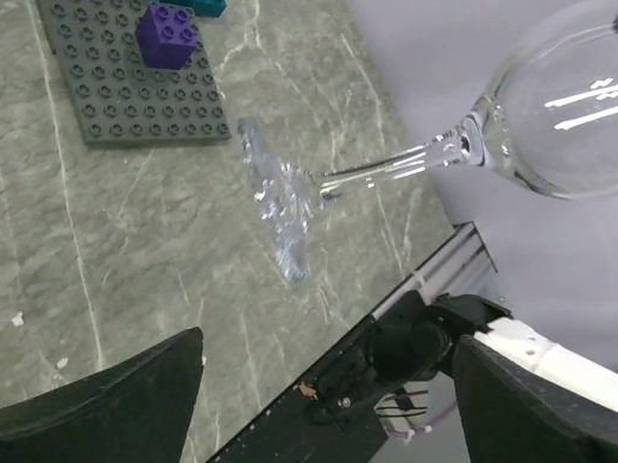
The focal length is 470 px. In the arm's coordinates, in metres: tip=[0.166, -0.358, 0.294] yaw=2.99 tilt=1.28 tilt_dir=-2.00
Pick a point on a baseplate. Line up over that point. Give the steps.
Baseplate: pixel (128, 103)
Going straight down, the gripper lands at: (91, 385)
Error right in the picture ≈ -0.015 m (as if seen from straight overhead; perspective puts the point's pixel right of the landing spot)
Error up in the picture ≈ 0.225 m
Picture right, in the arm's axes = (cos(yaw), sin(yaw)) = (cos(2.99), sin(2.99)) = (-0.989, 0.151)
Picture up, in the arm's axes = (-sin(yaw), cos(yaw)) = (-0.151, -0.989)
Move = error right * picture right + error up * picture up = -0.015 * (-0.989, 0.151) + 0.225 * (-0.151, -0.989) = (-0.019, -0.225) m
Goal = tip + move = (0.166, -0.358) + (-0.019, -0.225) = (0.147, -0.583) m
Distance to move = sqrt((-0.019)^2 + (-0.225)^2) = 0.226 m
Lined up before the move (within 0.02 m)? 0.226 >= 0.02, so no
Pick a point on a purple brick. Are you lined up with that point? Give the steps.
Purple brick: pixel (165, 36)
Going straight down, the gripper lands at: (91, 385)
Error right in the picture ≈ -0.007 m (as if seen from straight overhead; perspective puts the point's pixel right of the landing spot)
Error up in the picture ≈ 0.270 m
Picture right, in the arm's axes = (cos(yaw), sin(yaw)) = (cos(2.99), sin(2.99)) = (-0.989, 0.151)
Picture up, in the arm's axes = (-sin(yaw), cos(yaw)) = (-0.151, -0.989)
Move = error right * picture right + error up * picture up = -0.007 * (-0.989, 0.151) + 0.270 * (-0.151, -0.989) = (-0.034, -0.268) m
Goal = tip + move = (0.166, -0.358) + (-0.034, -0.268) = (0.132, -0.626) m
Distance to move = sqrt((-0.034)^2 + (-0.268)^2) = 0.270 m
Lined up (within 0.02 m)? 0.270 >= 0.02, so no
